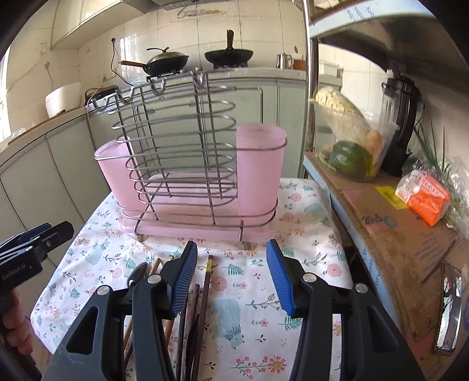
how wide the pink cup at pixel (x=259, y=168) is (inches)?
2.0
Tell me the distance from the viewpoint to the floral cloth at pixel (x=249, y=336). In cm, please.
15.7
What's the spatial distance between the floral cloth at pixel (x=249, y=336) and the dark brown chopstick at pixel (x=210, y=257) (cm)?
12.7
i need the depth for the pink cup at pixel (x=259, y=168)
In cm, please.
19.1
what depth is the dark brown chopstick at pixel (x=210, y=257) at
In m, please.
0.251
